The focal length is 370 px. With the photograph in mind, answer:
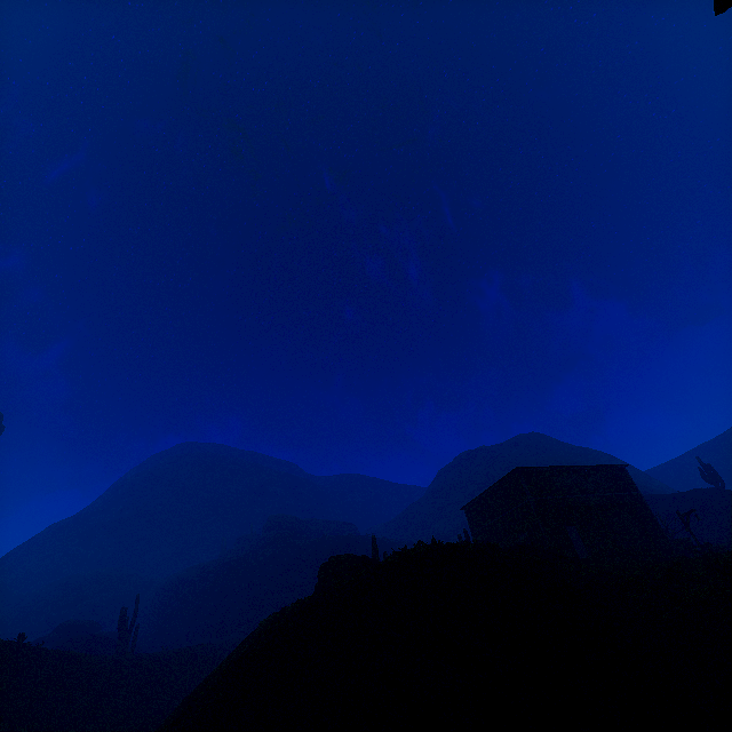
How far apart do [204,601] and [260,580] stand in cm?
767

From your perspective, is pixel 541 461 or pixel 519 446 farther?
pixel 519 446

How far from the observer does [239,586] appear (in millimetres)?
46688

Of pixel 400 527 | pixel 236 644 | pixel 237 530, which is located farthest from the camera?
pixel 237 530

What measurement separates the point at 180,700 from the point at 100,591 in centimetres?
4071

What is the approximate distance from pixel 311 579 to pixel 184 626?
16.0 metres

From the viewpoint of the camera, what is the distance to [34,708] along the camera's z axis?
20.6 metres

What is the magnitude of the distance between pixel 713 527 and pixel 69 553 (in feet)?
334

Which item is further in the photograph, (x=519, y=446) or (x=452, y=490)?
(x=519, y=446)

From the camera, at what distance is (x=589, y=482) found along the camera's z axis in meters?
26.6

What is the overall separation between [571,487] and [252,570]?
1643 inches

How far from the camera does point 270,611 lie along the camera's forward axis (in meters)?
41.9

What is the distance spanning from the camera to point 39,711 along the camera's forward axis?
20500 mm

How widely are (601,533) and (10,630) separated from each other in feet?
235

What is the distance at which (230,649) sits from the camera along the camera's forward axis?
35.4 m

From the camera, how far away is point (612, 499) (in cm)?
2619

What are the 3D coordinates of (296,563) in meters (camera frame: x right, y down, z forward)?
(-9.12, 26.01, 48.25)

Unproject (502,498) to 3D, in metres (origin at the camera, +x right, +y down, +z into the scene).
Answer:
(10.04, 9.70, 26.88)

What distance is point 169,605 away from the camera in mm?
48562

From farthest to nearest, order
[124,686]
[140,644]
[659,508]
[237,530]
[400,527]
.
[237,530] > [400,527] > [140,644] > [659,508] > [124,686]

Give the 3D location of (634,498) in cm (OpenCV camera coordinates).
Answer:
(1965, 968, 2681)

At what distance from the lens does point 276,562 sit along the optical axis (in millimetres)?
49094

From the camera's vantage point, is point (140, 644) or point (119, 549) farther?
point (119, 549)
